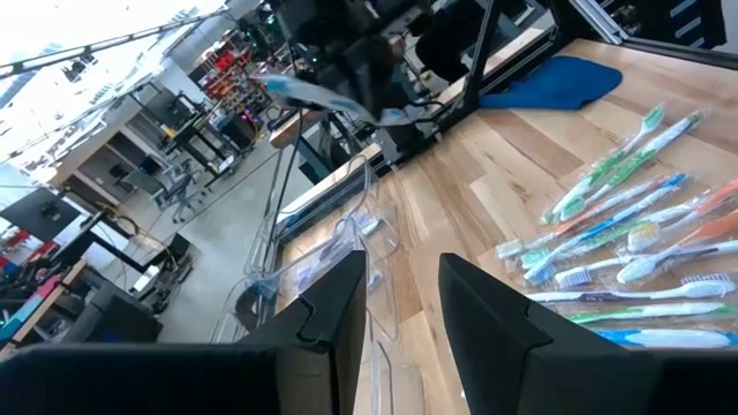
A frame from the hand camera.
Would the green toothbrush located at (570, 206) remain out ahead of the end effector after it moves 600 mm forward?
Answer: No
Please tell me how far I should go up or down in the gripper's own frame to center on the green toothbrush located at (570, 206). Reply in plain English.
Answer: For the arm to point straight at the green toothbrush located at (570, 206), its up/down shift in the end effector's frame is 84 mm down.
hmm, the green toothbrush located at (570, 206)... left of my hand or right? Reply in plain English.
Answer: With the gripper as reference, the green toothbrush located at (570, 206) sits to the right.
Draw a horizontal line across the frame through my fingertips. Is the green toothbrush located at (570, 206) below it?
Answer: No.
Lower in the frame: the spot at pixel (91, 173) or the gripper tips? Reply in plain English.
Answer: The gripper tips are lower in the frame.
